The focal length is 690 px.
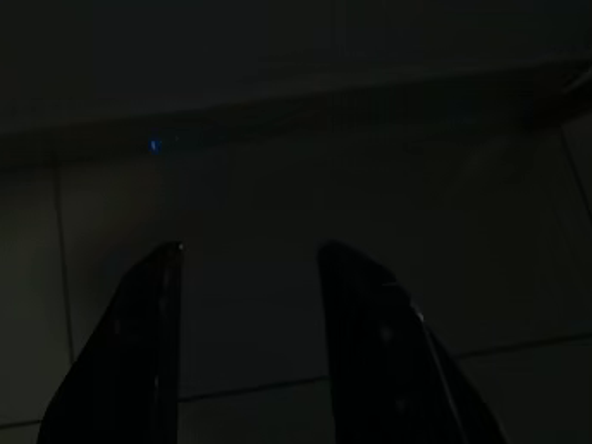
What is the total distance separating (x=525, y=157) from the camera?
90.4 cm

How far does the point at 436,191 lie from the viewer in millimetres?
874

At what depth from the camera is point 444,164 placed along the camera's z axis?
34.95 inches

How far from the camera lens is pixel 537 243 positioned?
87.1 centimetres

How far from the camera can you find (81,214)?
0.801 m

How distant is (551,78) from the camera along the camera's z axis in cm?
83.4

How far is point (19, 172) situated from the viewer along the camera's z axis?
810mm

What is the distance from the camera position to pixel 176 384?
0.085 metres
